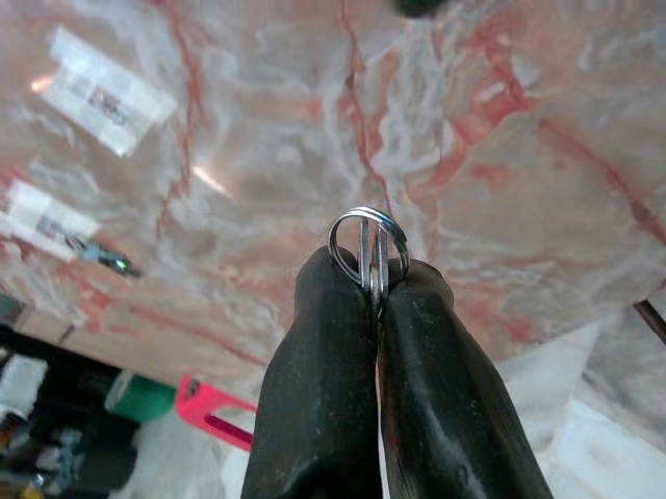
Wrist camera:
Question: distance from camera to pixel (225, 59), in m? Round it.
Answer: 0.38 meters

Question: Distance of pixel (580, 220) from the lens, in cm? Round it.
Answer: 48 centimeters

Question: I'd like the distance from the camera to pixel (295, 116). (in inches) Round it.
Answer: 16 inches

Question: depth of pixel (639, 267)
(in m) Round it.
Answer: 0.52 meters

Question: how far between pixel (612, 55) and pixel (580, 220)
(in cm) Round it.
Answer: 19 centimeters

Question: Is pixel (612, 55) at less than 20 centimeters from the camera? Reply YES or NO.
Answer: NO

